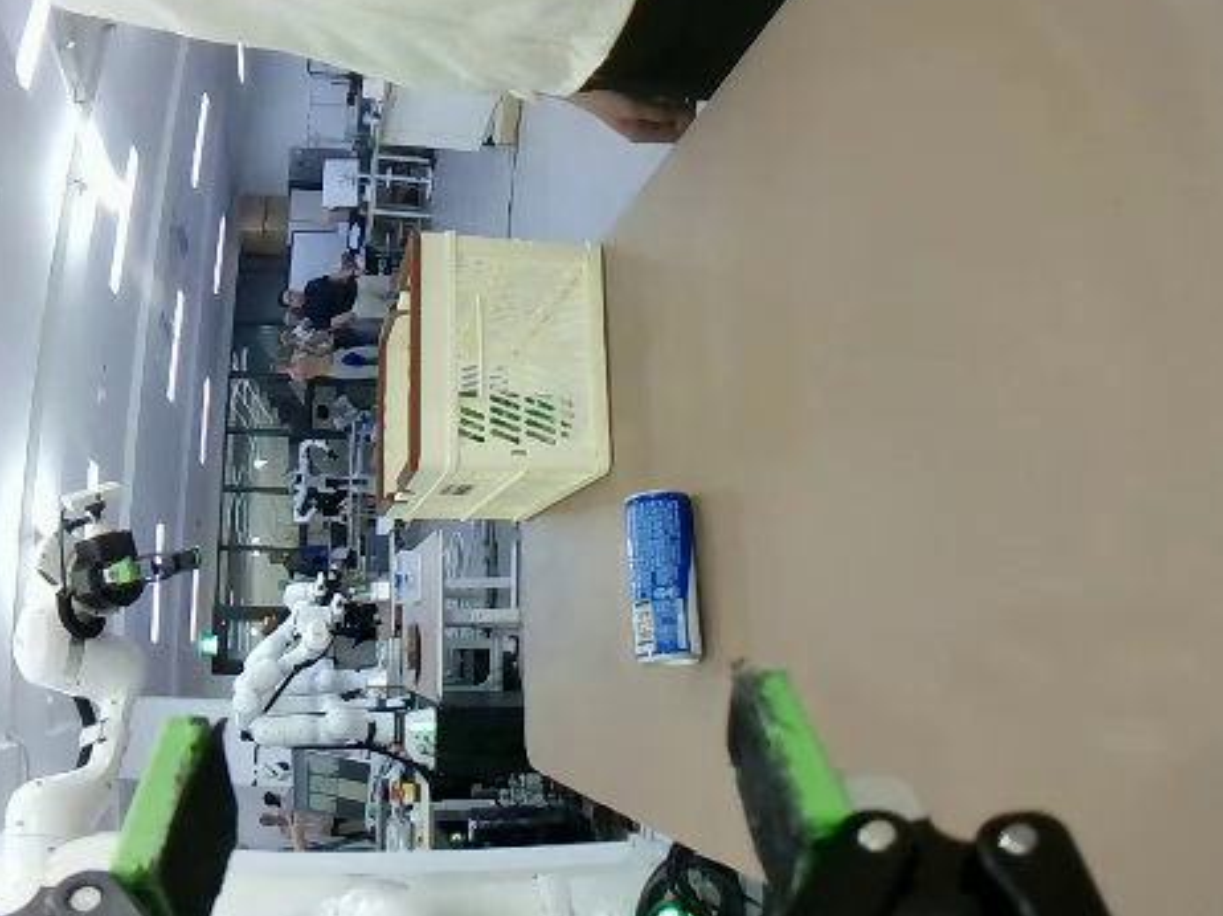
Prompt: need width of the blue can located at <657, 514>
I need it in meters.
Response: 0.053 meters.

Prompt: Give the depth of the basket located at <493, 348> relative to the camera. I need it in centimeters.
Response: 95.3 centimeters.

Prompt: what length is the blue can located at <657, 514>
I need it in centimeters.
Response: 13.3 centimeters.

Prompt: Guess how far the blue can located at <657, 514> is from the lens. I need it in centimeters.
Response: 74.1 centimeters.

